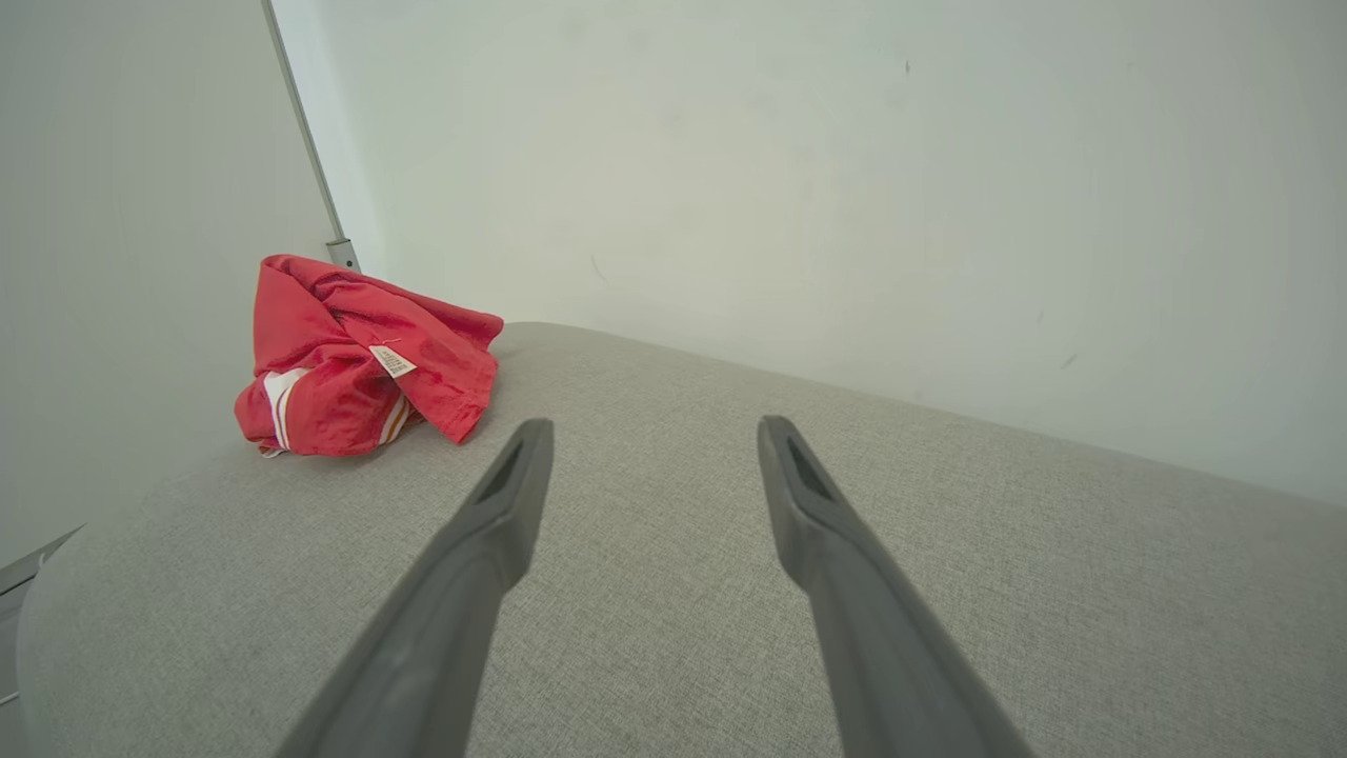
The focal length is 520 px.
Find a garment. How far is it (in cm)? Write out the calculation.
Pixel: (358, 363)
Endpoints: (254, 350), (492, 394)
Apparent span = √((492 - 254)² + (394 - 350)²) = 242 px
Real span ≈ 18.5 cm
Depth = focal length · real span / apparent span = 520 · 18.5 / 242 = 39.8 cm
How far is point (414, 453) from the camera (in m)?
0.369
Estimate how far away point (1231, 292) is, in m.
0.364
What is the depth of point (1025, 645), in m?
0.227
